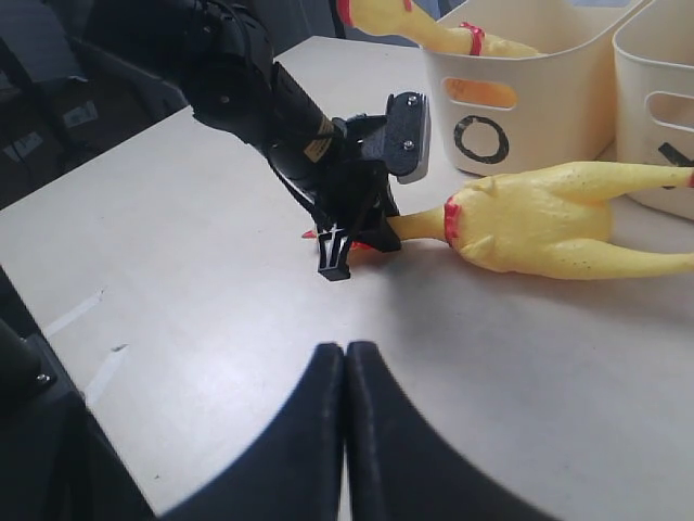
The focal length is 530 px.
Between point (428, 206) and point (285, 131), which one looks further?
point (428, 206)

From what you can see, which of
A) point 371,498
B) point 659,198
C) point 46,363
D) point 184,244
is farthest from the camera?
point 184,244

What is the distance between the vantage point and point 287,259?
1.851ft

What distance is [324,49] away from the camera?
105.5 cm

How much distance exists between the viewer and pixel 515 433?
35.4cm

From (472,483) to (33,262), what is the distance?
768mm

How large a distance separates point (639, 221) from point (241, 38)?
0.367 m

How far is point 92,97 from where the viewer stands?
196.0 centimetres

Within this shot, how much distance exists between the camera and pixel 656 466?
317 millimetres

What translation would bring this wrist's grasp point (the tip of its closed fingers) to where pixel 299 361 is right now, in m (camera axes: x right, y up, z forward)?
(-0.038, -0.073, 0.331)

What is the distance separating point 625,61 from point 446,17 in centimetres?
21.5

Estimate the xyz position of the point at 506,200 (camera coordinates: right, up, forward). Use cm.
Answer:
(13.4, 3.1, 44.4)

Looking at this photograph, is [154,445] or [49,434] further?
[49,434]

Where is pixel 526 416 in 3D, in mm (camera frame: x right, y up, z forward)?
(122, -120, 362)

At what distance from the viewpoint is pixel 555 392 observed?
1.211ft

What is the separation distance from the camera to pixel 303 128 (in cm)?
38.8

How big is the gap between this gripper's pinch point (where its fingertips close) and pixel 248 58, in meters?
0.262

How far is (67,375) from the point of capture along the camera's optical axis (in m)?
0.515

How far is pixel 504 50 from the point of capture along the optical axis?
510 millimetres

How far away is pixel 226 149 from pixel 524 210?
520 millimetres

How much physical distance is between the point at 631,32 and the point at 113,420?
0.543 metres

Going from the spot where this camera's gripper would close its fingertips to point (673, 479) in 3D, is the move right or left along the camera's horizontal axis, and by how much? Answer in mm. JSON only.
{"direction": "right", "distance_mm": 189}

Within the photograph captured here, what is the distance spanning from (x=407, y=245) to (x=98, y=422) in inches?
12.56

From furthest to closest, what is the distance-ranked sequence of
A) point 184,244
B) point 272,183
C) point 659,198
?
1. point 272,183
2. point 184,244
3. point 659,198

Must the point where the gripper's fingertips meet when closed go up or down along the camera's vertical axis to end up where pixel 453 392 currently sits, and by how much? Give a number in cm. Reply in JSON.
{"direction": "down", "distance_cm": 8.0}

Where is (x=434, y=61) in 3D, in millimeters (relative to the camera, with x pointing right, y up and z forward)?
(87, 172, 523)

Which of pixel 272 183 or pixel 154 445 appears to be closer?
pixel 154 445
